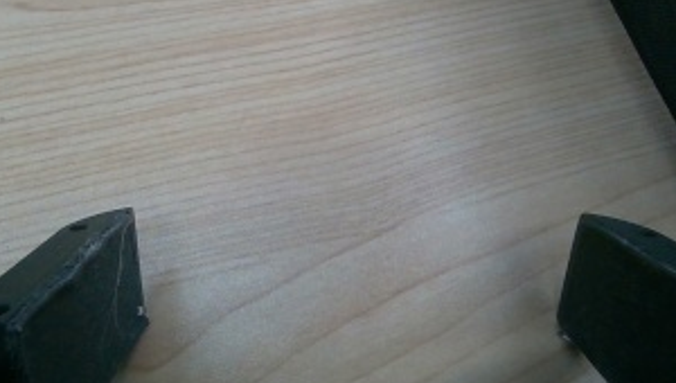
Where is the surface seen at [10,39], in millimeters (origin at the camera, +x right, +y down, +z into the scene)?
(-91, -42, 132)

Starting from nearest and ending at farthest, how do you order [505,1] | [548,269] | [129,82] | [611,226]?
1. [611,226]
2. [548,269]
3. [129,82]
4. [505,1]

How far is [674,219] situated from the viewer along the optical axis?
0.373 ft

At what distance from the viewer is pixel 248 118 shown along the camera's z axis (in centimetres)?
12.2

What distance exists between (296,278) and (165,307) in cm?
2.8

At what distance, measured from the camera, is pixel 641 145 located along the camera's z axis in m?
0.12

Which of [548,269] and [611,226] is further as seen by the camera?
[548,269]

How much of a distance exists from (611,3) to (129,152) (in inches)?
5.51

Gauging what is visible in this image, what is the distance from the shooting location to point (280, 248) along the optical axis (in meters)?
0.10

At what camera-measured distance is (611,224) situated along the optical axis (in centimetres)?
8.3

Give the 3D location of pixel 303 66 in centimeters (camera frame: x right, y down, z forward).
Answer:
(-1.0, -3.3, 13.1)

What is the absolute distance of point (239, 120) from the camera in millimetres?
122

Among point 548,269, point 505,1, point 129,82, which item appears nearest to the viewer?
point 548,269

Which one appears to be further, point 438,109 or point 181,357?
point 438,109

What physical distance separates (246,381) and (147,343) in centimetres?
2.2

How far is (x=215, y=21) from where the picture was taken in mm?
138

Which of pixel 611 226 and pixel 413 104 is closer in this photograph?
pixel 611 226

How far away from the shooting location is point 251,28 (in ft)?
0.45

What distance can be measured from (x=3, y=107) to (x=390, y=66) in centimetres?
10.1

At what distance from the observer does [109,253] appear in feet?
0.25

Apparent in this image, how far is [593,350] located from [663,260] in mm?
20

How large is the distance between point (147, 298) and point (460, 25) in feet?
0.36

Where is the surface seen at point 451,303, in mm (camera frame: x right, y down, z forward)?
(23, 23, 101)
